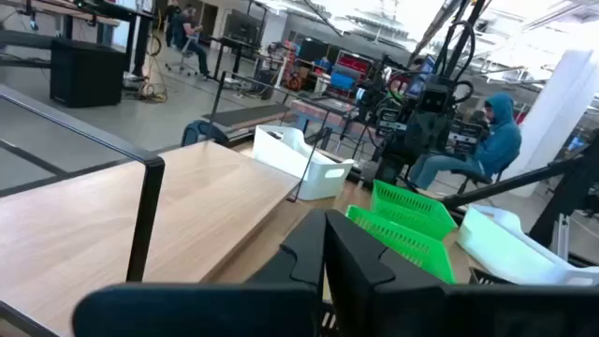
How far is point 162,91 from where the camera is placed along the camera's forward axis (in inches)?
165.08

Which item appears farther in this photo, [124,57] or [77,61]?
[124,57]

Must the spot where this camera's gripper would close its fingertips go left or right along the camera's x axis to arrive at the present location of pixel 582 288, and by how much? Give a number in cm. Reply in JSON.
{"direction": "right", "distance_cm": 2.4}

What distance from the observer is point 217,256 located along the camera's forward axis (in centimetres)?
29.7

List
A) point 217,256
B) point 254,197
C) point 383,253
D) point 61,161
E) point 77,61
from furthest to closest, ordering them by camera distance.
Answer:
1. point 77,61
2. point 61,161
3. point 254,197
4. point 217,256
5. point 383,253

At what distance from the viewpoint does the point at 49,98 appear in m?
2.821

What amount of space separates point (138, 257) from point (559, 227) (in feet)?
2.615

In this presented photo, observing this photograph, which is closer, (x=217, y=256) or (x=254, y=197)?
(x=217, y=256)

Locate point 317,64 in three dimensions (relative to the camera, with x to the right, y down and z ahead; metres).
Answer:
(0.195, -1.313, 3.702)

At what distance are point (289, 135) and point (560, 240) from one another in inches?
24.14

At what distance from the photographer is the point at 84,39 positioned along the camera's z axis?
3.191 meters

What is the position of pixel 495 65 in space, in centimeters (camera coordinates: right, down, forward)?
(224.7, -122.4, 347.9)

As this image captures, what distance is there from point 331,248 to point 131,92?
4512 mm

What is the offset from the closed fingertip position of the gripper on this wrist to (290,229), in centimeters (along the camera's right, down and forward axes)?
(-2.7, 7.0, 35.3)

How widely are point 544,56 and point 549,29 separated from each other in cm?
27.1

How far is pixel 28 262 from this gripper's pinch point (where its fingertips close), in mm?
247

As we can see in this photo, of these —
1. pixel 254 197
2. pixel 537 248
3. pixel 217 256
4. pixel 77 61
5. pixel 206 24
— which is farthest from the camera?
pixel 206 24

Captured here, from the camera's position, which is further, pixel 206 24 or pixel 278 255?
pixel 206 24

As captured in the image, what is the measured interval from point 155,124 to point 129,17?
1333 millimetres

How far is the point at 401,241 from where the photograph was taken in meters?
0.546

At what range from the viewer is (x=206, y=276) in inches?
10.70

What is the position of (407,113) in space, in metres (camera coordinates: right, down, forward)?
(0.231, -0.126, 0.661)

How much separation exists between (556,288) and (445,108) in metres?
0.598

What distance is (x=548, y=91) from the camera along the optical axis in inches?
119.02

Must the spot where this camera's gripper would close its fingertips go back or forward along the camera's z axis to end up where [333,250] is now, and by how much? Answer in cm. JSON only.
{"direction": "back", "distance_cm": 2.6}

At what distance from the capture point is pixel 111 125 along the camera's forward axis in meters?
2.791

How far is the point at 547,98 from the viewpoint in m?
3.026
